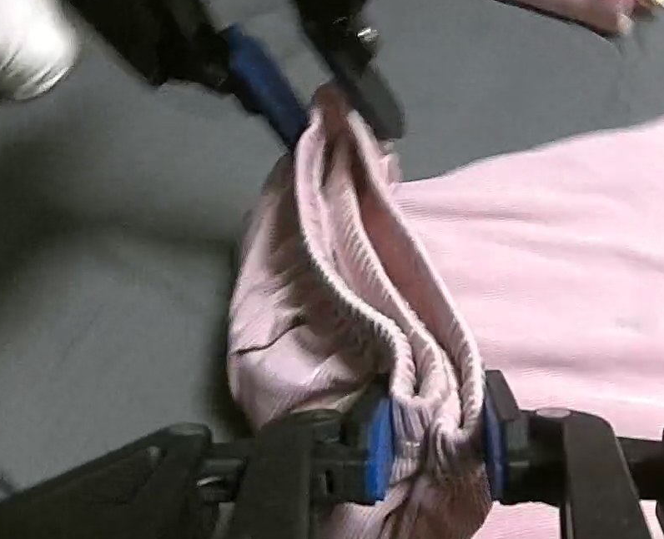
> The surface at column 539, row 174 and the pink garment at column 663, row 295: distance? Answer in metres.
Approximately 0.087 m.
> Work out how far the pink garment at column 663, row 295 is from the camera's viewpoint. Answer in metres.
It's about 0.247 m away.
> distance from the surface at column 39, row 386 to the surface at column 594, row 297? Answer in metres.
Roughly 0.236 m in a straight line.
> what is distance of the surface at column 227, row 85 to the camera
Answer in metres.
About 0.197 m.
> How far away does the surface at column 539, row 174 sit from the point where this was shot? Answer in metres.
About 0.292 m from the camera.
> Could you estimate how far the surface at column 39, row 386 is from the camera? Answer in metres.
It's roughly 0.235 m from the lens.
> What distance is the surface at column 459, row 333 from the camera at? Answer in metres.
I'd estimate 0.138 m.
> Camera-wise, the surface at column 611, row 386 or the surface at column 61, row 226, which is closer?
The surface at column 611, row 386 is nearer.
